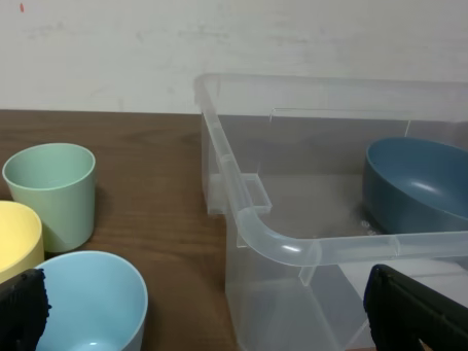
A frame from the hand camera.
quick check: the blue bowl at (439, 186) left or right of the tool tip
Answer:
right
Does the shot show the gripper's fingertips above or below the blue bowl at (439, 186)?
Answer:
below
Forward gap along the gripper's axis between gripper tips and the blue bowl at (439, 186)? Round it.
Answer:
0.28 m
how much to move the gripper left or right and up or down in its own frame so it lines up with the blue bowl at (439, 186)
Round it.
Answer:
right 0.29 m / down 0.13 m
